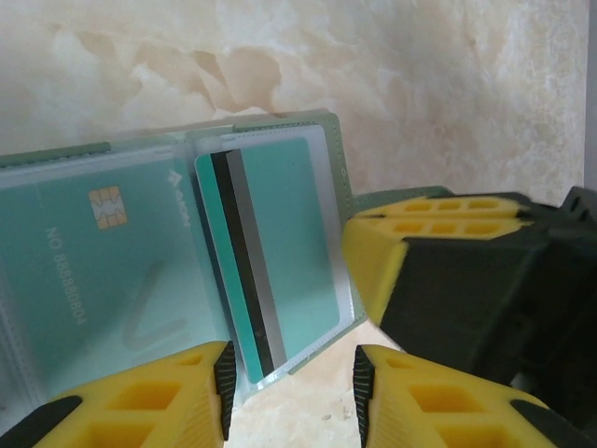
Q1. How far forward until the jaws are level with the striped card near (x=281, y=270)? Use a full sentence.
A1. Only counting the approach direction, the striped card near (x=281, y=270) is forward of the fingertip plane by 5.5 cm.

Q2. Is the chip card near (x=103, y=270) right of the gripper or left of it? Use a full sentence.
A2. For alignment with the chip card near (x=103, y=270), the direction of travel is left.

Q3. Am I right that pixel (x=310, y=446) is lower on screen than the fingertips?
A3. Yes.

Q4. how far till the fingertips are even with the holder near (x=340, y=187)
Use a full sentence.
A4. Looking down the gripper's axis, the fingertips are behind the holder near (x=340, y=187) by 9.3 cm.

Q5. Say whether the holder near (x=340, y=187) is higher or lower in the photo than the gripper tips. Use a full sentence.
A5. The holder near (x=340, y=187) is higher in the photo.

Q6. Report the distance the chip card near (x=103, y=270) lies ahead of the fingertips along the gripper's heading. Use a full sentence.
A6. The remaining forward travel before the fingers are even with the chip card near (x=103, y=270) is 1.7 cm.

